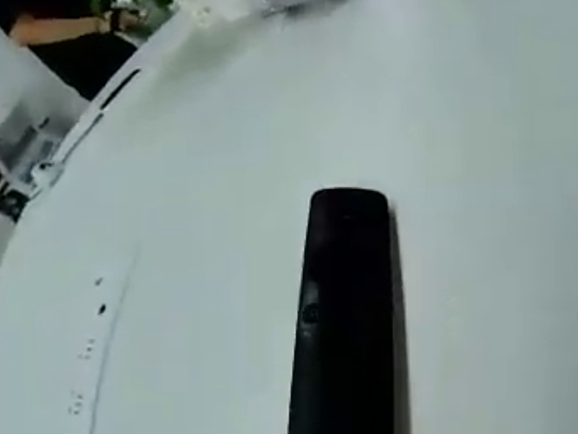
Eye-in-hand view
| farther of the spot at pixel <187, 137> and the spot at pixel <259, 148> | the spot at pixel <187, 137> |
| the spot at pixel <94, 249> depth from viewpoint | 320 mm |
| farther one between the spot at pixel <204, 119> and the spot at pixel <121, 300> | the spot at pixel <204, 119> |
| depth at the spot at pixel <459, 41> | 240 mm |
